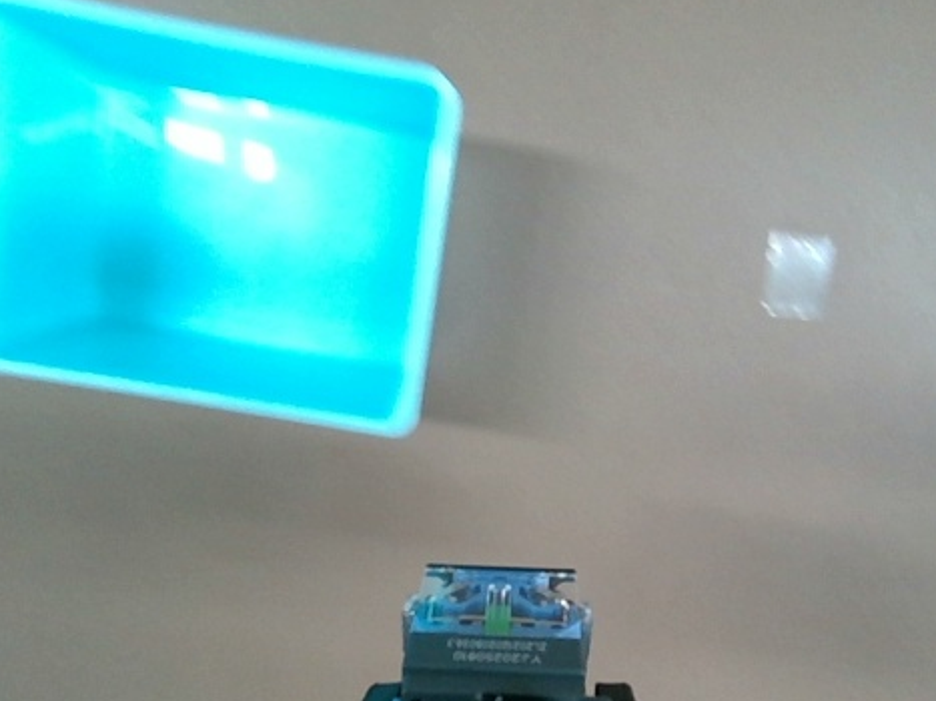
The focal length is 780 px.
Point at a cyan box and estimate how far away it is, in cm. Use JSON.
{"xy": [191, 213], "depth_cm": 29.4}
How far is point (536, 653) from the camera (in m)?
0.138
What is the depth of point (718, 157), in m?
0.297
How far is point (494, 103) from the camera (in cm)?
29.0
